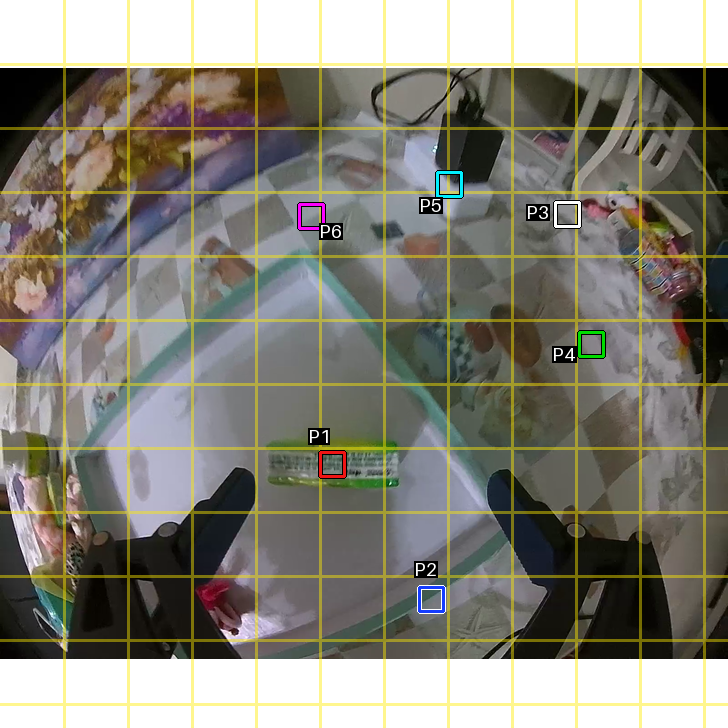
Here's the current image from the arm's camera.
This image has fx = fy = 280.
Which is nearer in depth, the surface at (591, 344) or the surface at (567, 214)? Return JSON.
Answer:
{"answer": "surface at (591, 344)"}
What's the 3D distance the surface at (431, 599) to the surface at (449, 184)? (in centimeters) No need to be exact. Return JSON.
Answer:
{"answer_cm": 34}
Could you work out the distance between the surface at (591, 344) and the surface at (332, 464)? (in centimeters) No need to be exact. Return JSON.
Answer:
{"answer_cm": 23}
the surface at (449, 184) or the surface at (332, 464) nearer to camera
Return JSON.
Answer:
{"answer": "surface at (332, 464)"}
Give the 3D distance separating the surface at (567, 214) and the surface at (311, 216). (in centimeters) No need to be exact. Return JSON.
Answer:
{"answer_cm": 30}
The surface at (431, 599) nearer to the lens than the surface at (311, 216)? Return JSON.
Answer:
{"answer": true}
